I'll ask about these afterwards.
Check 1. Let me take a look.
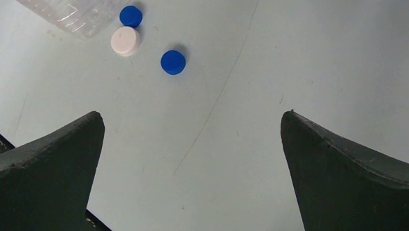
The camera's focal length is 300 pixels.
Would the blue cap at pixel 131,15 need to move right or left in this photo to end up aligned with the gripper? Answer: right
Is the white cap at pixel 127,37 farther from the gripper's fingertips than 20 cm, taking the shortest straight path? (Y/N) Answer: Y.
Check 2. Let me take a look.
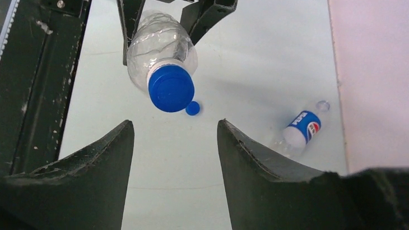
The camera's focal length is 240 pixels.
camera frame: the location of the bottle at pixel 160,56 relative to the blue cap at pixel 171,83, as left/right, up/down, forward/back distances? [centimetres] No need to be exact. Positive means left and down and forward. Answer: +1, -2, +3
